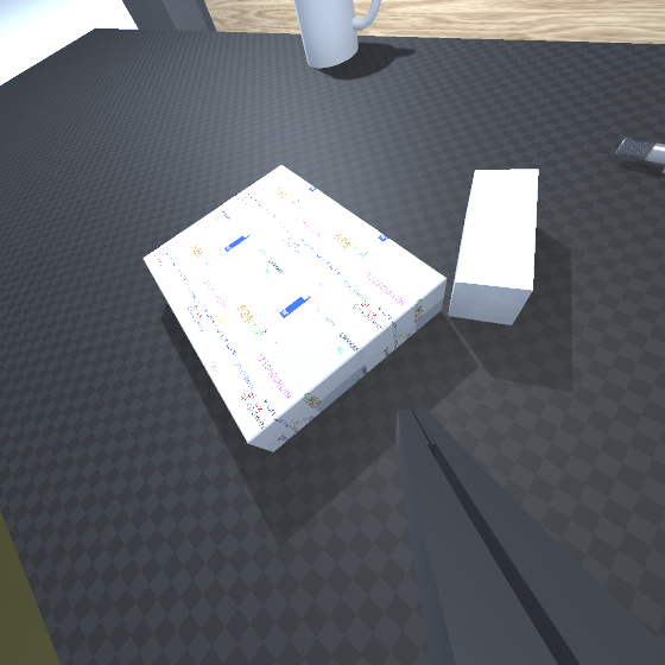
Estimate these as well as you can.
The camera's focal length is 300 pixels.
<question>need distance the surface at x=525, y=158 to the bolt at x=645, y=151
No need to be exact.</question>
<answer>3 inches</answer>
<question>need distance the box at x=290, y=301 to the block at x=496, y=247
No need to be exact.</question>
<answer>4 inches</answer>
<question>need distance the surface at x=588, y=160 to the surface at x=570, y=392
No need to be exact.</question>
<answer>7 inches</answer>
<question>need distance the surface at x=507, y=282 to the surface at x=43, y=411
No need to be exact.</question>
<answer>12 inches</answer>
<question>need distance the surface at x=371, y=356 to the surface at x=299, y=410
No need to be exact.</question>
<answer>2 inches</answer>
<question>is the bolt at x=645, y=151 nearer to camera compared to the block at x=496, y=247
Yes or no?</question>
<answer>no</answer>
